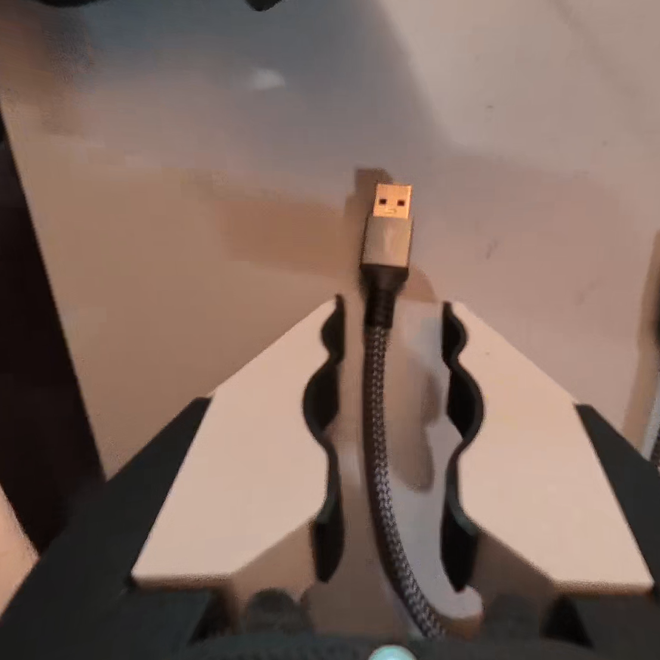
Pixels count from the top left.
| more distant of the surface at [603, 298] / the surface at [125, 56] | The surface at [125, 56] |
| camera depth of the surface at [273, 254] | 16 cm |
| the surface at [475, 136] observed depth | 17 cm |
| the surface at [41, 44] depth value | 18 cm |
| the surface at [174, 175] depth | 17 cm |
| the surface at [614, 284] camera depth | 16 cm |
| real distance the surface at [475, 136] to the surface at [125, 56] | 13 cm |
